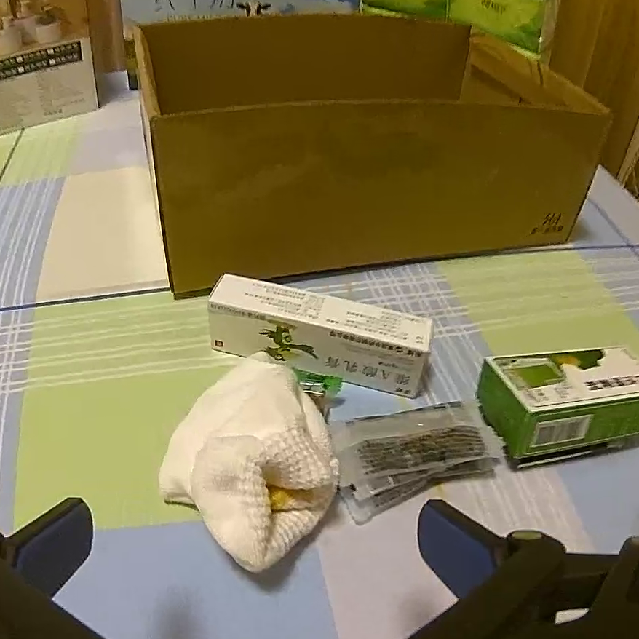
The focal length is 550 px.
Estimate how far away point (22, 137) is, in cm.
51.7
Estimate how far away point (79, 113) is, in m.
0.547
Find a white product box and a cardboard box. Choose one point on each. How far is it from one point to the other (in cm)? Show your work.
White product box: at (370, 346), depth ≈ 28.8 cm
Cardboard box: at (337, 142), depth ≈ 28.8 cm
Offset across the image ≈ 11.8 cm
Depth offset = 28.8 − 28.8 = 0.0 cm
Straight-line distance = √(offset across the image² + depth offset²) = √(11.8² + 0.0²) = 11.8 cm
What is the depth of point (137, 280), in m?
0.368
